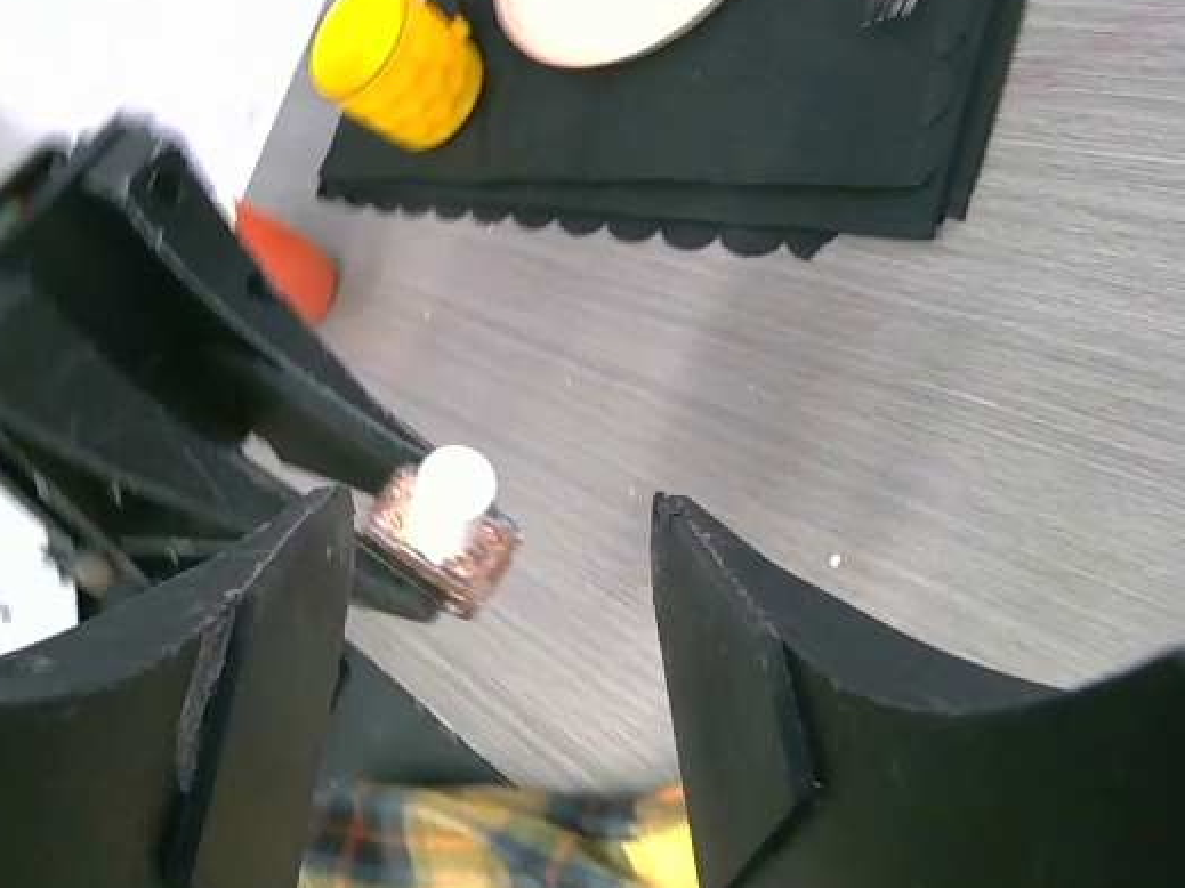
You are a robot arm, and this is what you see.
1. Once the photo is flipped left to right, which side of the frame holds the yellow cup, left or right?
right
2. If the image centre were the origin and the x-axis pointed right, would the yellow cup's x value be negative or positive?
negative
